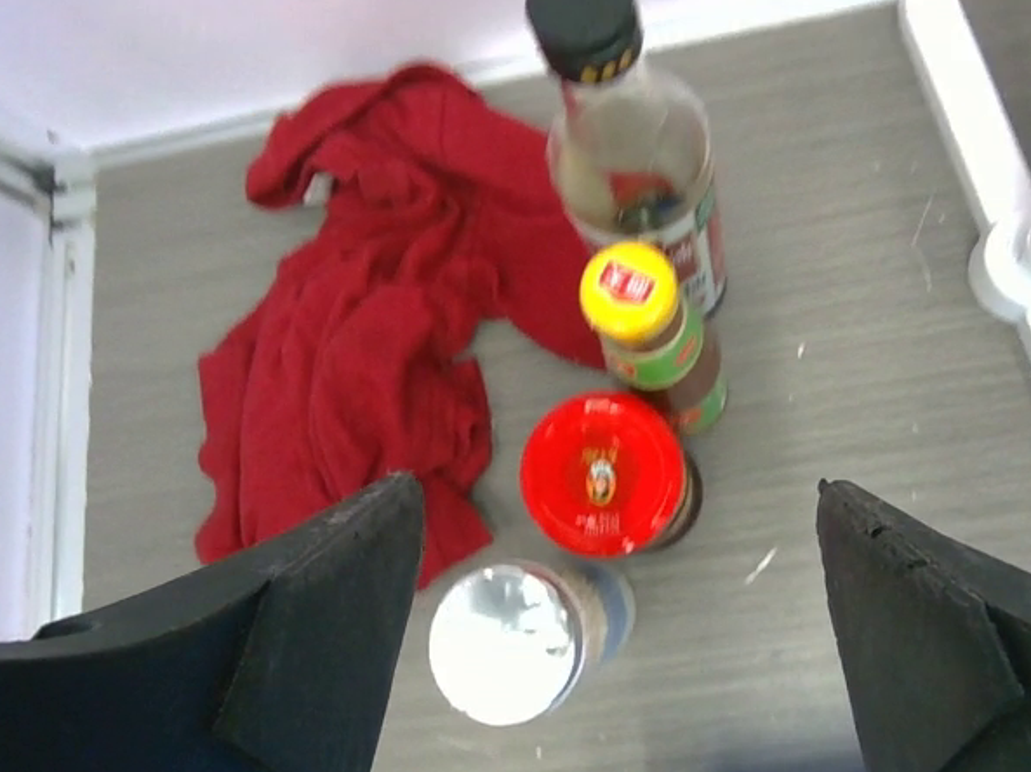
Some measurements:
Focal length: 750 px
**Question:** Find the distance between the silver-lidded jar at (x=531, y=621) and the camera. (in centimetres) Format: JSON
**Answer:** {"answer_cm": 27.7}

**Question:** Before I do anything, I need to know how wide the red-capped jar at (x=607, y=472) is. (in centimetres) Format: JSON
**Answer:** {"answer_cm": 6.5}

